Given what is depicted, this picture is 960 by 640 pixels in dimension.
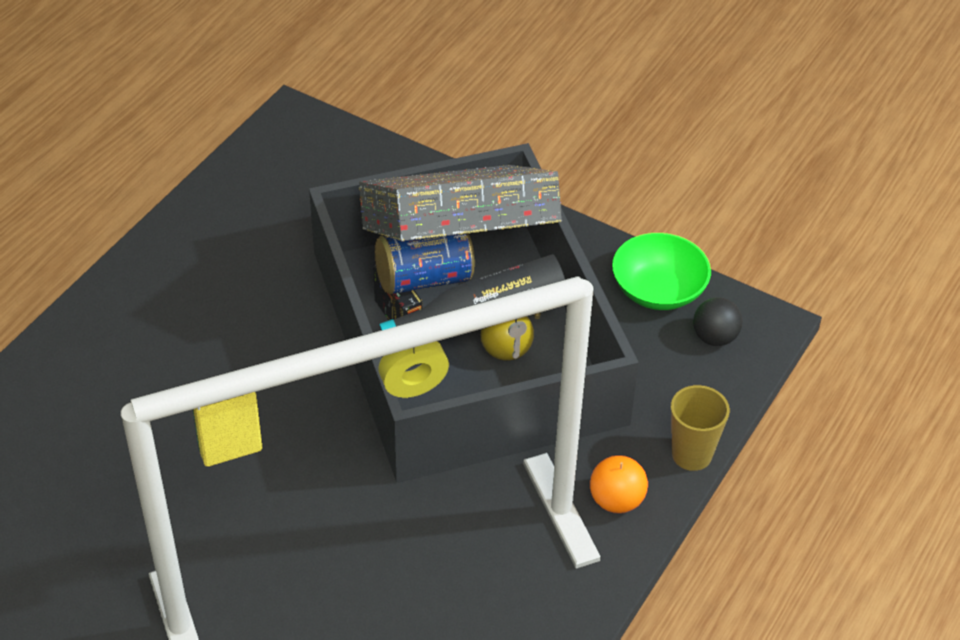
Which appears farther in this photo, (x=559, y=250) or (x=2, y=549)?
(x=559, y=250)

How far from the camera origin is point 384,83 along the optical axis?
3.90 metres

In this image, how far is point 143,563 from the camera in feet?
6.51

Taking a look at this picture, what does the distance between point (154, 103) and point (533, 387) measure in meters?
2.06

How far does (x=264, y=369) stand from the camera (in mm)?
1656

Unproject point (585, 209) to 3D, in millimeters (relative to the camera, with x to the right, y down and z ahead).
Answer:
(222, -233, 3638)

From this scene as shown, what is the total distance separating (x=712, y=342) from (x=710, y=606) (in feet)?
3.06

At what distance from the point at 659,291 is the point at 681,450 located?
0.29 m

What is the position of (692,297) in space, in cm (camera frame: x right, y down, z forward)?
(27.3, -2.9, 221.8)

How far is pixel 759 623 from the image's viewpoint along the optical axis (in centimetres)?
297.0

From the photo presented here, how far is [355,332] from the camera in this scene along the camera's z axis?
2.12 metres

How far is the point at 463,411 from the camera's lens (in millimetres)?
2003

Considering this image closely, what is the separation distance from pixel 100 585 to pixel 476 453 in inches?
18.25

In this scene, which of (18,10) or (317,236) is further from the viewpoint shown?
(18,10)

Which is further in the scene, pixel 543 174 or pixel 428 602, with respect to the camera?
pixel 543 174

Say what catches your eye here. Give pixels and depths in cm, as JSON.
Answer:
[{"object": "sponge", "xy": [228, 429], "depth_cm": 170.1}, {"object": "can", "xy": [423, 262], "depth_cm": 213.6}]

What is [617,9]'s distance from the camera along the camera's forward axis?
4.09 m

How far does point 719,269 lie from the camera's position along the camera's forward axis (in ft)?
11.57
